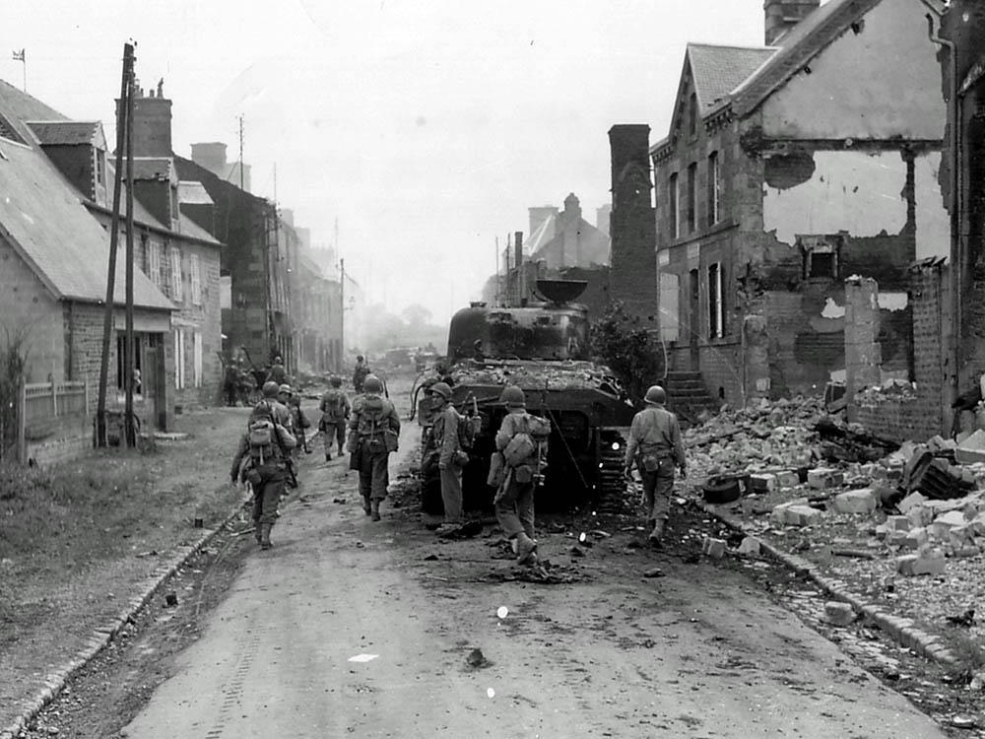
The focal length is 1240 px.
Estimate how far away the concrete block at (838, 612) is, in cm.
949.2
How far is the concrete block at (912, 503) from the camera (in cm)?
1374.2
